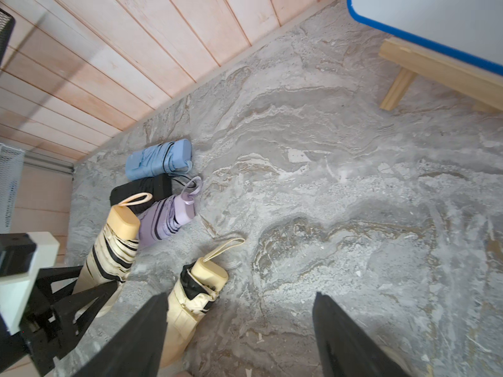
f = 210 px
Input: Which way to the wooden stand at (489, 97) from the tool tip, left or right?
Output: Right
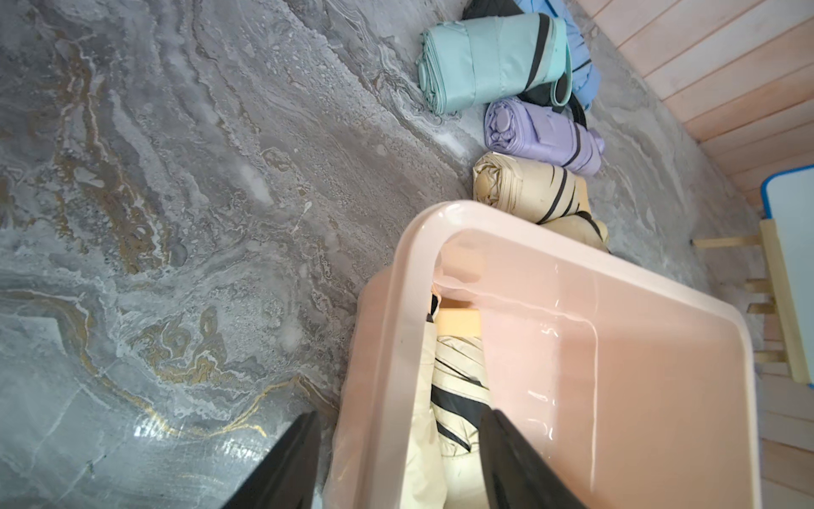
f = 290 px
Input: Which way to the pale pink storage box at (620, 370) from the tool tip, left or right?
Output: Right
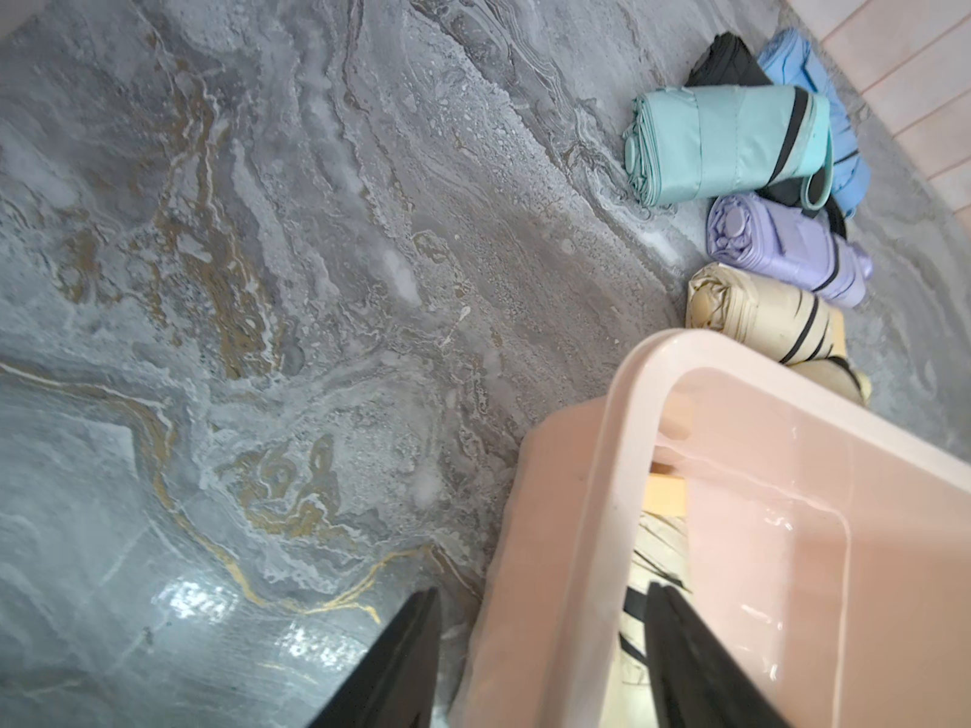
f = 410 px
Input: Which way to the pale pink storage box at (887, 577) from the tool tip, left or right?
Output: Right
